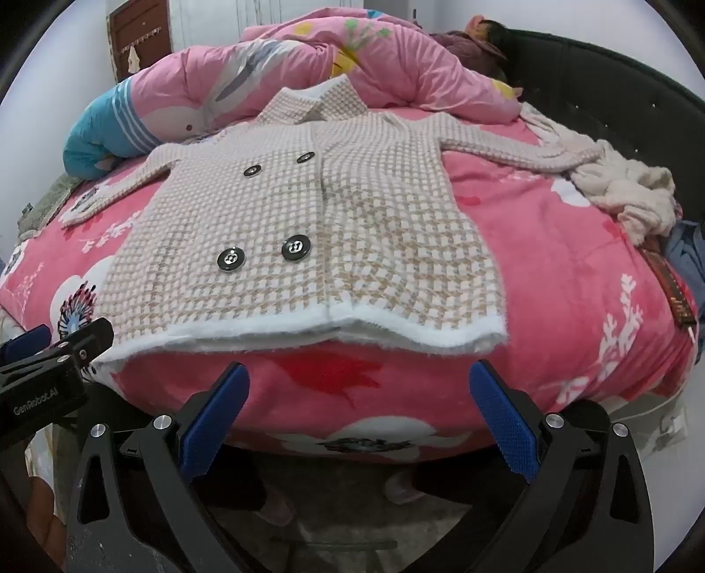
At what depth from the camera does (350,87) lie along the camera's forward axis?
0.430 meters

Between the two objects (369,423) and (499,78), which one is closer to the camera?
(369,423)

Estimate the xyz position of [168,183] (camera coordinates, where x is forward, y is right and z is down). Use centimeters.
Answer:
(33.7, -30.7, -16.9)

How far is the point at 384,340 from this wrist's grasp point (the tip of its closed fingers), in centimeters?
5.3

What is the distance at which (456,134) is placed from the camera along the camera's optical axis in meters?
0.391

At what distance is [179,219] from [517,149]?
1.806 feet

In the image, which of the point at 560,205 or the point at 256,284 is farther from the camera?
the point at 560,205

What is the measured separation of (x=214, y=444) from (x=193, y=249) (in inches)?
8.90

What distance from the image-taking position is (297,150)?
34.5 cm

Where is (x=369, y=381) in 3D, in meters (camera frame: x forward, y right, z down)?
(0.187, 0.007, 0.066)

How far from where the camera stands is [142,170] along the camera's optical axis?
0.376 meters

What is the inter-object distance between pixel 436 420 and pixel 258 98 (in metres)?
0.708

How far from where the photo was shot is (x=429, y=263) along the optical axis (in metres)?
0.214

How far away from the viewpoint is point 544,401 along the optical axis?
182 millimetres

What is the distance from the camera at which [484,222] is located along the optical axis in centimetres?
28.7

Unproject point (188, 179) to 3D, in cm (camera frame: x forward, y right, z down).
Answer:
(33.9, -26.4, -16.8)

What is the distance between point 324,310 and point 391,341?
0.049m

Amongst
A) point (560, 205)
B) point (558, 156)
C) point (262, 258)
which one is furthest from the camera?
point (558, 156)

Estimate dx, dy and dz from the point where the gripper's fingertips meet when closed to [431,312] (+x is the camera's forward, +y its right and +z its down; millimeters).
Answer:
(59, 50, -19)

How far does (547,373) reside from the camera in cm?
18.1

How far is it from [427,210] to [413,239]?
0.040 metres

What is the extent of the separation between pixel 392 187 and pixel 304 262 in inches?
5.07

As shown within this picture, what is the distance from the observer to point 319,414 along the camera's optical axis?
0.191 m

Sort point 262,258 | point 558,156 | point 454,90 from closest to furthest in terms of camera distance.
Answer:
1. point 262,258
2. point 558,156
3. point 454,90

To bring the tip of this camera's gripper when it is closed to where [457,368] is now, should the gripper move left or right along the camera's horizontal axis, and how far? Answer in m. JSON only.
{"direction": "right", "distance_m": 0.070}

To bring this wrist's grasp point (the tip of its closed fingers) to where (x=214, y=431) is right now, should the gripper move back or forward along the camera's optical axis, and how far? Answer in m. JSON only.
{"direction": "back", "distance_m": 0.054}

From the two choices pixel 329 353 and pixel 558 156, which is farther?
pixel 558 156
